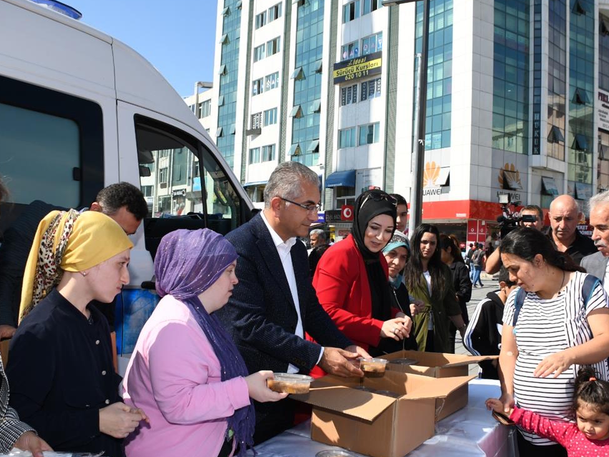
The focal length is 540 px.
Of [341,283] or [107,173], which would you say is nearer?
[341,283]

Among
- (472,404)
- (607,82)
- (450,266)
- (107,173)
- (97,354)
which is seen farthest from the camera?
(607,82)

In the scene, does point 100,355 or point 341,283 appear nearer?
point 100,355

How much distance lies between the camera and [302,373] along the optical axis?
2886mm

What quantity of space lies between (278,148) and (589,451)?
3796 cm

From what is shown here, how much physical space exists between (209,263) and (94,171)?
7.34 feet

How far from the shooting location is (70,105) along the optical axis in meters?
3.68

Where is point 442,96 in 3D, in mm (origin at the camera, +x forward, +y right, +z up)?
(30289, 7702, 7383)

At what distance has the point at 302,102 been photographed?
38.1 metres

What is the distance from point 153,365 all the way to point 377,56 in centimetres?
3338

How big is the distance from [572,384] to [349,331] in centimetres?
121

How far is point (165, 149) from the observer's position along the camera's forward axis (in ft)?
14.8

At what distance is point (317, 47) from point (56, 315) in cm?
3769

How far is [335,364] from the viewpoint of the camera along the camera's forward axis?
2.43 m

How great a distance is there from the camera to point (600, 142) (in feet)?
125

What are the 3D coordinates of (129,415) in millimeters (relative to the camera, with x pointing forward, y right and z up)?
(1760, -575, -614)

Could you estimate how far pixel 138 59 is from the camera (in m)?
4.14

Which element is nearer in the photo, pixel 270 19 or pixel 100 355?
pixel 100 355

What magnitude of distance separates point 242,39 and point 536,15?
73.0 feet

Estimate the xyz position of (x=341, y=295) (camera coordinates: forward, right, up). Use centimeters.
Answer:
(330, 22, -41)

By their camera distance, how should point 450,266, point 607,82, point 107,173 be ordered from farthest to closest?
point 607,82 > point 450,266 > point 107,173

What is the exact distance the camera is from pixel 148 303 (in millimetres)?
3550

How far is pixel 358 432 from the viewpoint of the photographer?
216 centimetres
